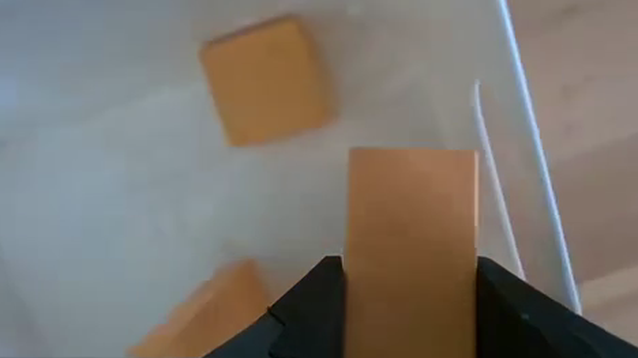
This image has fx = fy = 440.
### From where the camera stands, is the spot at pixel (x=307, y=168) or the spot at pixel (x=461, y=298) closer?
Closer: the spot at pixel (x=461, y=298)

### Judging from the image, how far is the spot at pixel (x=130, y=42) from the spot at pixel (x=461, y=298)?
13.7 centimetres or so.

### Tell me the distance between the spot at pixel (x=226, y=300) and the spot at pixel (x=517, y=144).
approx 11.4 centimetres

